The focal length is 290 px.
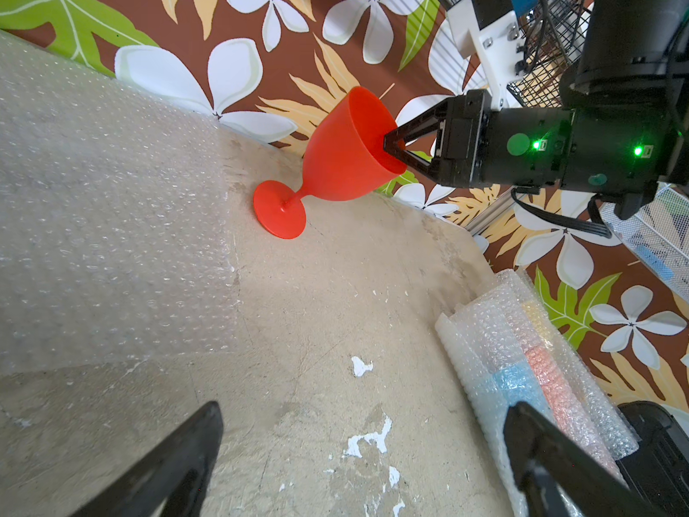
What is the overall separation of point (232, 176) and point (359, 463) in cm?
32.5

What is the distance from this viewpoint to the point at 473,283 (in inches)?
24.66

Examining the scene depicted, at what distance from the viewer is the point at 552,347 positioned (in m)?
0.48

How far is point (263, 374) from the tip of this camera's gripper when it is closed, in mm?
183

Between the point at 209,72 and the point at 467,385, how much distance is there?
52.0cm

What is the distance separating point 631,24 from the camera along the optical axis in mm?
153

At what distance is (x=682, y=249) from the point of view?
510mm

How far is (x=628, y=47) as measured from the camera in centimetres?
15.6

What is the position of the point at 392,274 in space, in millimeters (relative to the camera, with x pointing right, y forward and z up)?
(77, 457, -24)

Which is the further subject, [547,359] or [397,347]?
[547,359]

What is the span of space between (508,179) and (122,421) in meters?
0.31

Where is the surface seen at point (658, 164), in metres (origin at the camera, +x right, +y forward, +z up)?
(0.195, 0.164, 0.054)

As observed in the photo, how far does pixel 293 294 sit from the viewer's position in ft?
1.06

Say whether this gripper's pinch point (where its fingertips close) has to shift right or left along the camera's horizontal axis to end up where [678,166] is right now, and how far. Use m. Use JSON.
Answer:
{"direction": "right", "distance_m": 0.191}

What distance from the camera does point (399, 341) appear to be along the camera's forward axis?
1.248ft

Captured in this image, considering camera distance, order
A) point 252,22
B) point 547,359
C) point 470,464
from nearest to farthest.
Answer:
point 470,464 < point 252,22 < point 547,359

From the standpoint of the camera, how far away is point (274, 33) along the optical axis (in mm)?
379

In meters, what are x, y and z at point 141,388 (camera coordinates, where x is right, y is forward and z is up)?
(-0.134, 0.205, -0.081)

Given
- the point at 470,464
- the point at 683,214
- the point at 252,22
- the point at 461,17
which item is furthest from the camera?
the point at 683,214

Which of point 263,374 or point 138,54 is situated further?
point 138,54

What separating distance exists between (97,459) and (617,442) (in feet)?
1.96

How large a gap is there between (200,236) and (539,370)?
475 millimetres

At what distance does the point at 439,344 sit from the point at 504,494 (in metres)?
0.18

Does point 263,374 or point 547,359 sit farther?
point 547,359

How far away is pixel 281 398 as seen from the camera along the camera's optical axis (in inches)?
9.98

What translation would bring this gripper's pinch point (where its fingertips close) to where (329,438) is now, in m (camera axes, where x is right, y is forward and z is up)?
(-0.020, 0.161, -0.097)

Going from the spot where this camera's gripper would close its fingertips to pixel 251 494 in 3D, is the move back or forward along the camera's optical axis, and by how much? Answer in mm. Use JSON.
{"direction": "forward", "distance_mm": 110}
